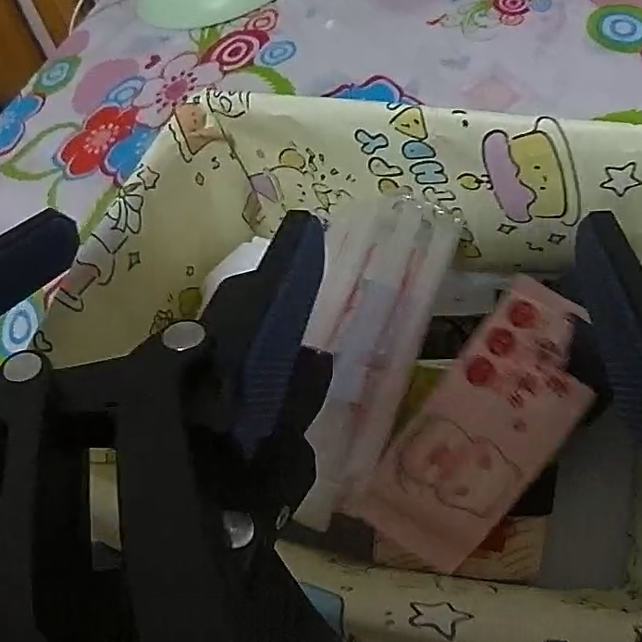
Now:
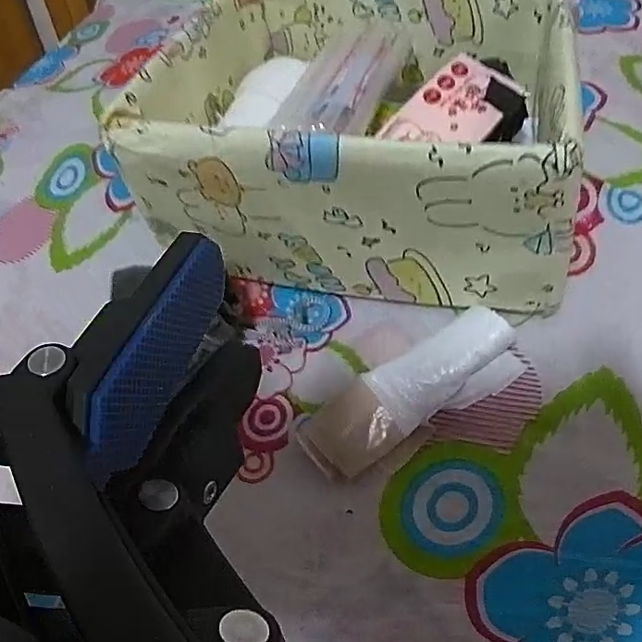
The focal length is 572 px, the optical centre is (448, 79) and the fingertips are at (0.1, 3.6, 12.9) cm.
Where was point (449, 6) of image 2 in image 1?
[527, 175]
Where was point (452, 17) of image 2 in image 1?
[533, 188]
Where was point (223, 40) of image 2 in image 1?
[167, 215]
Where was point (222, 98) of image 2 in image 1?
[179, 308]
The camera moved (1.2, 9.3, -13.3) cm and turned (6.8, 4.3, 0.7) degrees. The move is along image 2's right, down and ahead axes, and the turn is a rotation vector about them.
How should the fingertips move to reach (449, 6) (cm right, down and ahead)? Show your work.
Same point in image 1: (527, 175)
Lens distortion: small
Corrected for the turn = (527, 175) rotated by (-6.8, -4.3, -0.7) degrees = (487, 245)
Disparity in y = 245 − 6 = 239 px
Pixels from centre = 245 − 79 = 166 px
Depth = (focal length × move down − pixels from centre × move ahead) / disparity = (572 × 9.3 − 166 × (-13.3)) / 239 = (5319.6 − (-2207.8)) / 239 = 7527.4 / 239 = 31.5 cm
Right of the camera = (x − centre x) × depth / focal length = (449 − 448) × 31.5 / 572 = 0.1 cm
Down from the camera = (y − centre y) × depth / focal length = (6 − 79) × 31.5 / 572 = -4.0 cm
Offset = (right, down, depth) − fingertips = (0.1, -4.0, 31.5) − (0.1, 3.6, 12.9) = (0.0, -7.6, 18.6) cm
Is that point where the fingertips would close? no
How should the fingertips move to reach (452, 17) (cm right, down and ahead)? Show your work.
Same point in image 1: (533, 188)
Lens distortion: small
Corrected for the turn = (533, 188) rotated by (-6.8, -4.3, -0.7) degrees = (493, 258)
Disparity in y = 258 − 17 = 241 px
Pixels from centre = 258 − 79 = 179 px
Depth = (focal length × move down − pixels from centre × move ahead) / disparity = (572 × 9.3 − 179 × (-13.3)) / 241 = (5319.6 − (-2380.7)) / 241 = 7700.3 / 241 = 32.0 cm
Right of the camera = (x − centre x) × depth / focal length = (452 − 448) × 32.0 / 572 = 0.2 cm
Down from the camera = (y − centre y) × depth / focal length = (17 − 79) × 32.0 / 572 = -3.5 cm
Offset = (right, down, depth) − fingertips = (0.2, -3.5, 32.0) − (0.1, 3.6, 12.9) = (0.1, -7.1, 19.1) cm
Is that point where the fingertips would close? no
